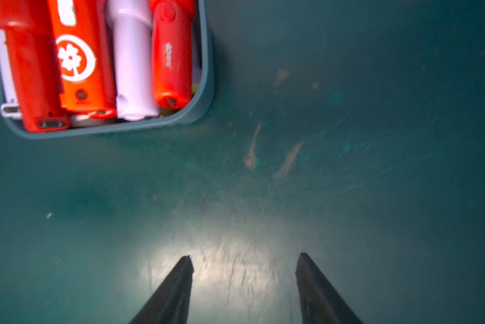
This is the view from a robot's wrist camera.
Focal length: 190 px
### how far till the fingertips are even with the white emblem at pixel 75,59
11.3 cm

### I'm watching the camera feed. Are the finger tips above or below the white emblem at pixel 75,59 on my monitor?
Below

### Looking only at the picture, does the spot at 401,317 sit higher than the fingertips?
No

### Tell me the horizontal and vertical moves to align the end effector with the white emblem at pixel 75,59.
Left 14.0 cm / up 9.0 cm

